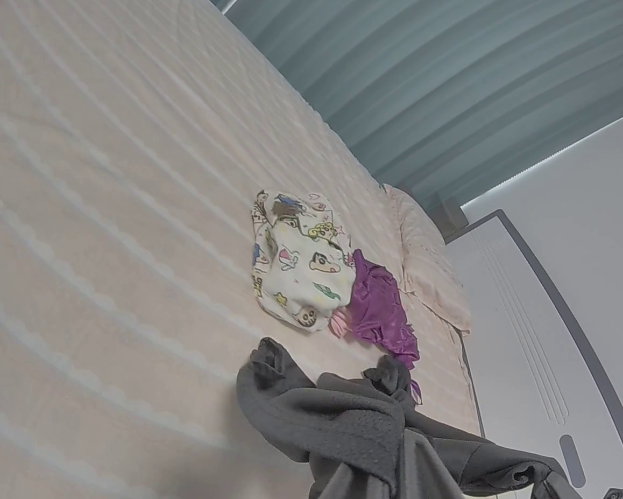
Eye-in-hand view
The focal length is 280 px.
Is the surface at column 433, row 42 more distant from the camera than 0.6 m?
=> Yes.
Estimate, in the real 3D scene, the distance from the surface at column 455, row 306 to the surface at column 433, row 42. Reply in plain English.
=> Close to 1.327 m.
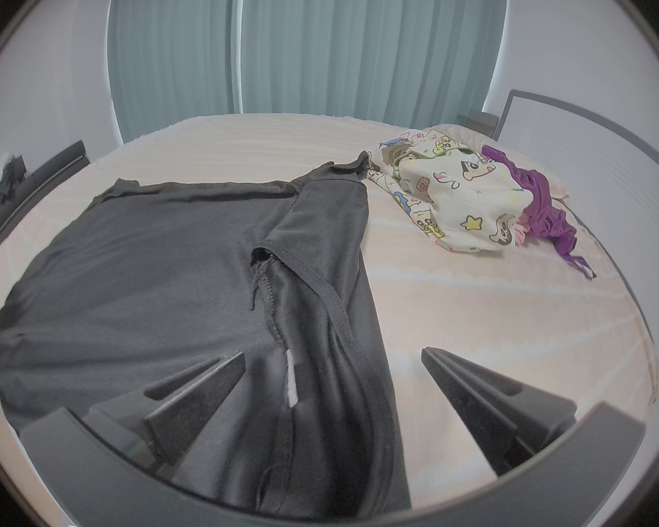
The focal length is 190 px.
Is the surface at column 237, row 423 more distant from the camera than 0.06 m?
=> Yes.
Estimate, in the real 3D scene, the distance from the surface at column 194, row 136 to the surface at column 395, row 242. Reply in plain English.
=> Close to 0.739 m.
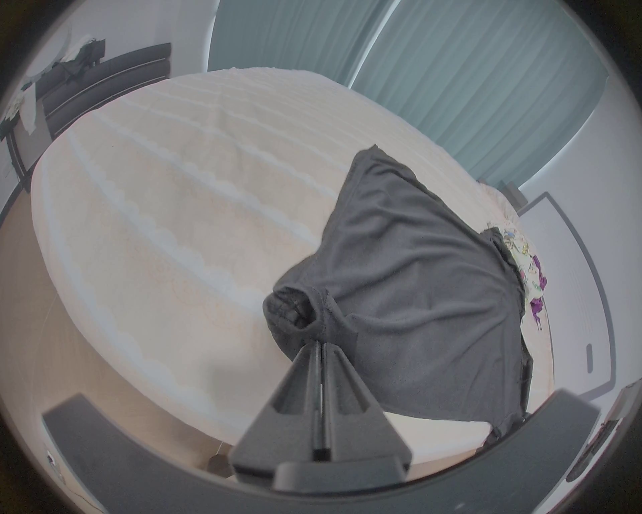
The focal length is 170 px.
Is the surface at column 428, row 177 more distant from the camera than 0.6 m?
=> No.
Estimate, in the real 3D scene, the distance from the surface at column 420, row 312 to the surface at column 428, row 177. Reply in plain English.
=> Close to 0.414 m.
